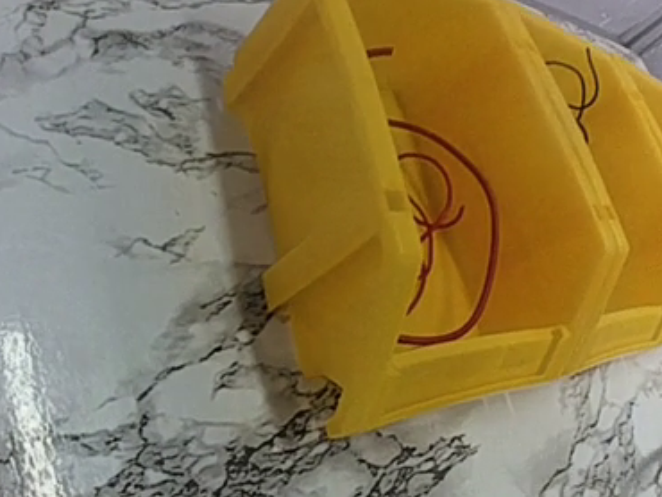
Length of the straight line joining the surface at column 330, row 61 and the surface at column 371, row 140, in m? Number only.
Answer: 0.035
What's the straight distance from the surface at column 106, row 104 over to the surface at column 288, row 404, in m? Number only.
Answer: 0.133
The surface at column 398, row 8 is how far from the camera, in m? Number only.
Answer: 0.252
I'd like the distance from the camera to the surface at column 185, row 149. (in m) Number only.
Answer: 0.231
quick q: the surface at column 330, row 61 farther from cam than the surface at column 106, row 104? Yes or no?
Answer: no
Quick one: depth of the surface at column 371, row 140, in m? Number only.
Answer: 0.169
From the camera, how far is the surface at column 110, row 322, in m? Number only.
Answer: 0.185
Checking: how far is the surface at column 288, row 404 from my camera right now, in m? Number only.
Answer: 0.209
